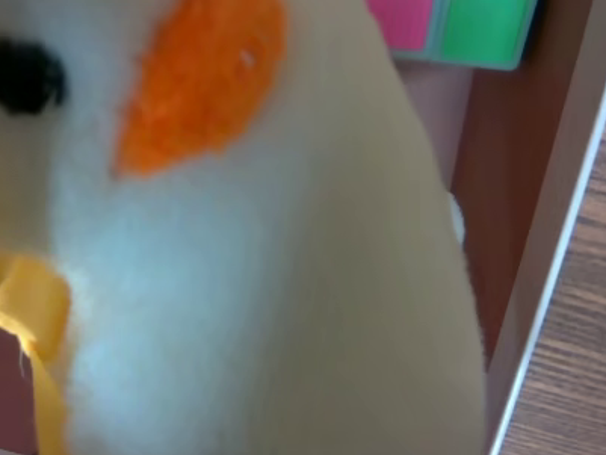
[request] Need depth of the surface at (437, 71) from the camera. (Unit: inches)
[reply] 6.5
[request] I want to know how far the surface at (591, 265) is from the camera. (Unit: inches)
[reply] 7.4
[request] which is nearer, the surface at (475, 5) or the surface at (451, 91)
[reply] surface at (475, 5)
[request] Let me know the depth of the surface at (460, 117). (Unit: inches)
[reply] 6.6
[request] Guess how far the surface at (559, 445) is from the lens. (Unit: inches)
[reply] 8.7
[request] I want to know how far the surface at (603, 371) is from the camera. (Unit: inches)
[reply] 8.0
